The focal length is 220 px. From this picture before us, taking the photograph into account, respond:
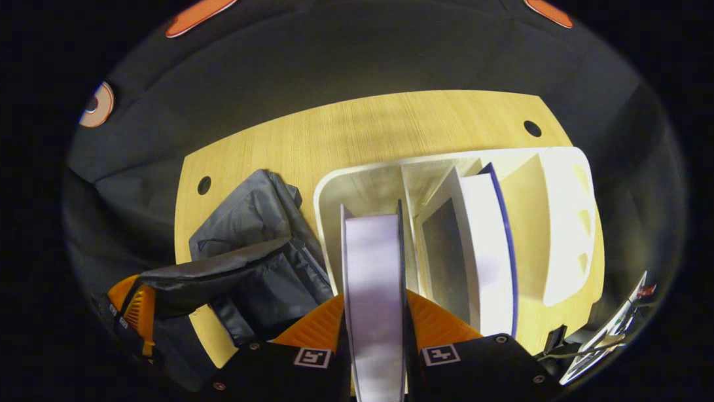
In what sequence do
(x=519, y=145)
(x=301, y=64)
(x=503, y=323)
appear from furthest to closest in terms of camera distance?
(x=519, y=145), (x=301, y=64), (x=503, y=323)

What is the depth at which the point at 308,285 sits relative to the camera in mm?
309

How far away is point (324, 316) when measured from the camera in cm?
10.6

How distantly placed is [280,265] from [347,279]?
0.238 metres

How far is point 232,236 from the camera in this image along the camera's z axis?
1.149ft

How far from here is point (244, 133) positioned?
422mm

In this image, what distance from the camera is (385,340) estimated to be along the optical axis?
10.7cm

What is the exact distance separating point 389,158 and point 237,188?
315 mm

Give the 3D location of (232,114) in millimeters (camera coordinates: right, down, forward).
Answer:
(-260, -206, 344)

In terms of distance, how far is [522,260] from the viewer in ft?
0.722

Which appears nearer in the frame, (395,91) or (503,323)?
(503,323)

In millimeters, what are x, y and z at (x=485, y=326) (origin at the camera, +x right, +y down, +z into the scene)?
(88, 98, 100)

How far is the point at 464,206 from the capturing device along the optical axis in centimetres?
12.9

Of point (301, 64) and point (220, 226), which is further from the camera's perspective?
point (220, 226)

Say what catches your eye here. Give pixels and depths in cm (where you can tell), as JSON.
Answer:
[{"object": "schoolbag", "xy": [256, 249]}, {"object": "upright book", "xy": [374, 256], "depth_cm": 13.1}, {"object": "light wooden table", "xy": [374, 125], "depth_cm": 41.5}, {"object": "bookshelf", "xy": [561, 223]}]

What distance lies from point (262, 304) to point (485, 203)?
37.7cm

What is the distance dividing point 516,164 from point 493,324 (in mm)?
214

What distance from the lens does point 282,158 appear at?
0.411 m
